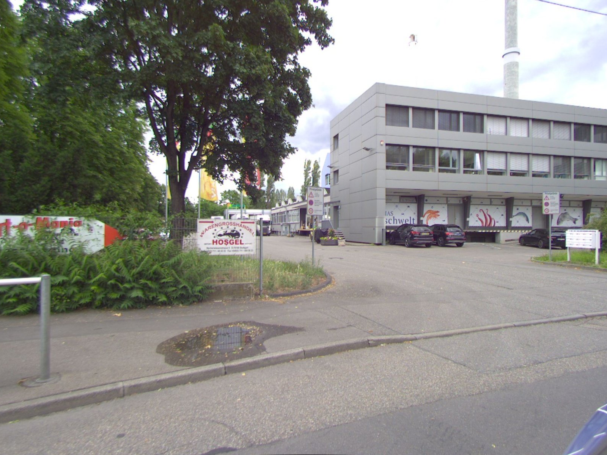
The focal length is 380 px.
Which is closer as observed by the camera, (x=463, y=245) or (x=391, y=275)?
(x=391, y=275)

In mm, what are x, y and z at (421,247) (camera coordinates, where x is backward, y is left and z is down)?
(-26468, -8311, 1371)

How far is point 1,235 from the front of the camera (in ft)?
20.1

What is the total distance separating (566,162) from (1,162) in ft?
136

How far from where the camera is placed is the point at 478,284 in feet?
35.9

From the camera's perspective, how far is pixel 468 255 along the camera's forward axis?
20.4m

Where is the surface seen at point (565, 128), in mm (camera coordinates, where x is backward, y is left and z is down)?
(-34858, -24453, -8917)

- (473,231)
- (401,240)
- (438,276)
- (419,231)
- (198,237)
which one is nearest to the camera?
(198,237)

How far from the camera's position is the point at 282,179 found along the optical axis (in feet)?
38.4

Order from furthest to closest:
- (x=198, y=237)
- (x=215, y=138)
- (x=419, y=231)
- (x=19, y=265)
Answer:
(x=419, y=231) → (x=215, y=138) → (x=198, y=237) → (x=19, y=265)

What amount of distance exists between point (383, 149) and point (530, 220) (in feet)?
60.5

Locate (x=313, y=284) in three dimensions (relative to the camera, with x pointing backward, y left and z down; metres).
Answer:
(-9.71, -0.26, 1.41)

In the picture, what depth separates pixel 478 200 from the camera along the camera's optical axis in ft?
117

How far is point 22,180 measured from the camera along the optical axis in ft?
22.7

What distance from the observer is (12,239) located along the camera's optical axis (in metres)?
5.95

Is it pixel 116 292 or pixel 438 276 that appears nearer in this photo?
pixel 116 292

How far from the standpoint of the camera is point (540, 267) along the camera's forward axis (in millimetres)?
14712

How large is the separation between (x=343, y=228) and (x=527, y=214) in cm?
1822

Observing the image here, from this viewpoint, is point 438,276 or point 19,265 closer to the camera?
point 19,265

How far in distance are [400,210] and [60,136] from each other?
1055 inches

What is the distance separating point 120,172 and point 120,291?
26.7m

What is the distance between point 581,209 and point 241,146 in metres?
42.1

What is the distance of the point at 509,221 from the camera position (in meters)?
36.4
